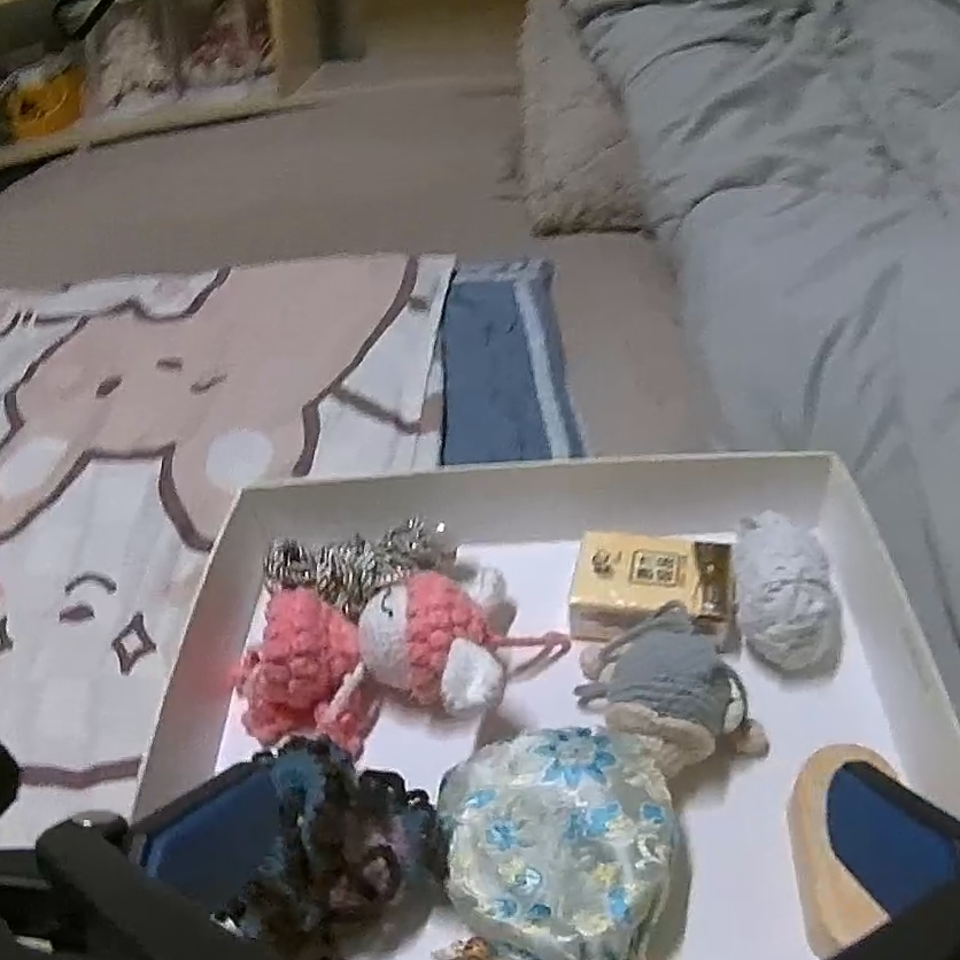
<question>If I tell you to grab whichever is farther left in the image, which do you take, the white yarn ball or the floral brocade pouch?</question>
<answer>the floral brocade pouch</answer>
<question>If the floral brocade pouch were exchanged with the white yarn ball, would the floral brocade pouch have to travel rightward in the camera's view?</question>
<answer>yes</answer>
